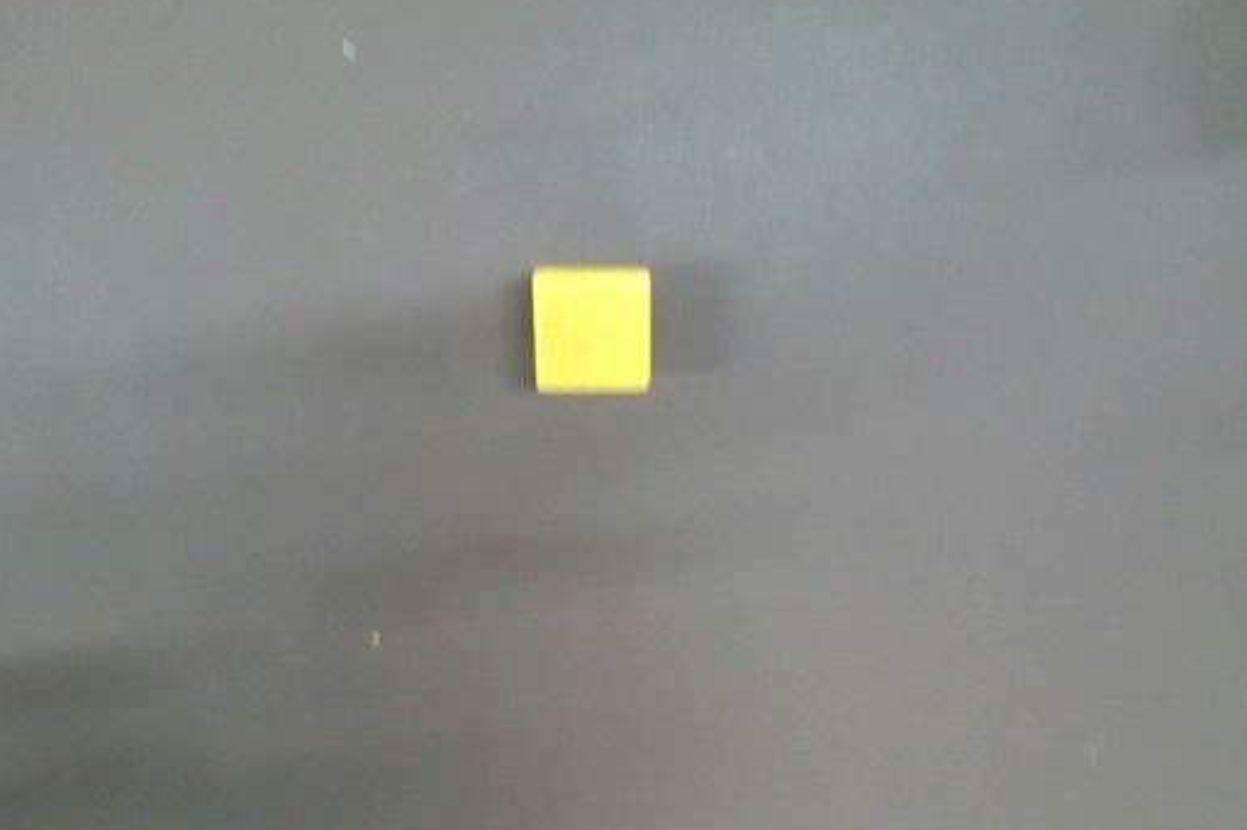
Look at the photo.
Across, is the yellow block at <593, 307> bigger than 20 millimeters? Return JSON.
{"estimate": true}
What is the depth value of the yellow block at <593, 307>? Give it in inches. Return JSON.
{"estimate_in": 15.6}
